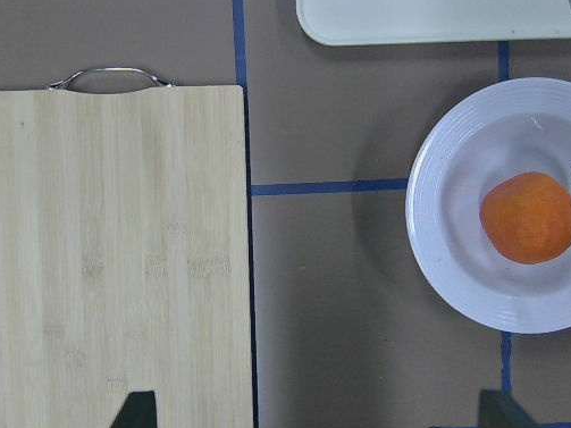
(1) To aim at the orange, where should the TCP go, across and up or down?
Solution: The end effector points straight at the orange after shifting 19.2 cm to the right and 3.2 cm up.
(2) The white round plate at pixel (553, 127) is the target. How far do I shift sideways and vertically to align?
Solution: Relative to where the gripper currently aims, the white round plate lies 23.6 cm to the right and 10.2 cm up.
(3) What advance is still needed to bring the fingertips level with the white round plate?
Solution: The remaining forward travel before the fingers are even with the white round plate is 31.4 cm.
